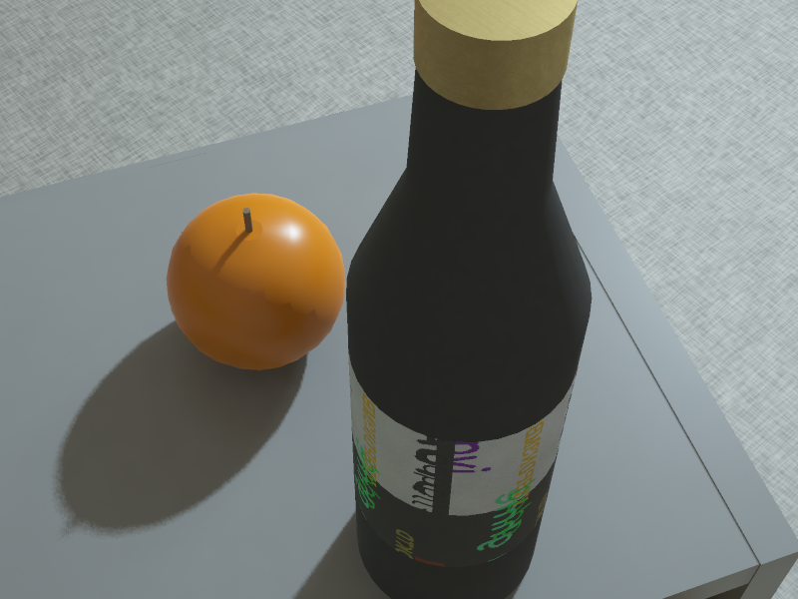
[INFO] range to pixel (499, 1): 0.218m
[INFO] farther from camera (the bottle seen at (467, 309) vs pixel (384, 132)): pixel (384, 132)
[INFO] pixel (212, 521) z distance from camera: 0.410m
